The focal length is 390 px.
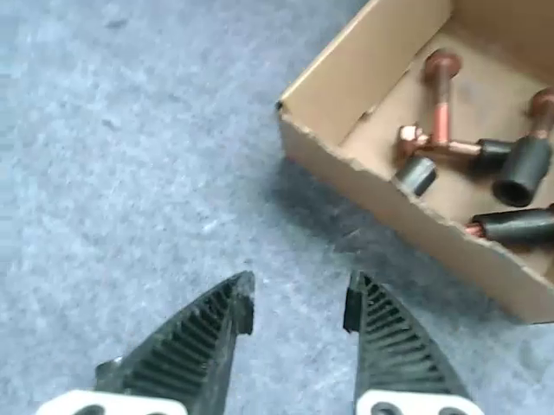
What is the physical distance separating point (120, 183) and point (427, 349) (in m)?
0.19

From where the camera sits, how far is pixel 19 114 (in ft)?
0.79

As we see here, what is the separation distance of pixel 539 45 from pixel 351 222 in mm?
157

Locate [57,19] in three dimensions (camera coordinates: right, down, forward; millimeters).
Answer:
(-159, -131, 270)

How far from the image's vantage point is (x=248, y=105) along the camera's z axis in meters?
0.24

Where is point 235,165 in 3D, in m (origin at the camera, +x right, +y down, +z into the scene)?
(-0.029, -0.024, 0.224)

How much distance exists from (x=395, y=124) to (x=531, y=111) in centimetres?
7.8

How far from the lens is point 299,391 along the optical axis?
180 millimetres

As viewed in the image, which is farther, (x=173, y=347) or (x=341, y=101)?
(x=341, y=101)

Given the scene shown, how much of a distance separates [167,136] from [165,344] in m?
0.17

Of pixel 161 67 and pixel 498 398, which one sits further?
pixel 161 67

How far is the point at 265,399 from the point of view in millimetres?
179

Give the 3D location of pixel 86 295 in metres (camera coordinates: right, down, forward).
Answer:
(-0.101, 0.044, 0.198)

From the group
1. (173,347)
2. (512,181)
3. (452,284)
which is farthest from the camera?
(452,284)

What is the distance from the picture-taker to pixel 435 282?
197 millimetres

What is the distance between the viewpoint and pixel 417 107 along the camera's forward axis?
233mm

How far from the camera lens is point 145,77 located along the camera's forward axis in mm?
248

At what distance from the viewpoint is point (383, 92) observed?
0.23 m

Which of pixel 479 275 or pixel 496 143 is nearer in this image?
pixel 479 275

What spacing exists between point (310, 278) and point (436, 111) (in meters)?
0.12

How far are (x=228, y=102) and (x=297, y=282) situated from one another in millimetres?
118

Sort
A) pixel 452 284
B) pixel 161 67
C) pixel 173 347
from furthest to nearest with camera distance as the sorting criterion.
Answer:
pixel 161 67, pixel 452 284, pixel 173 347

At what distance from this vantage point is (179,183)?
220 mm
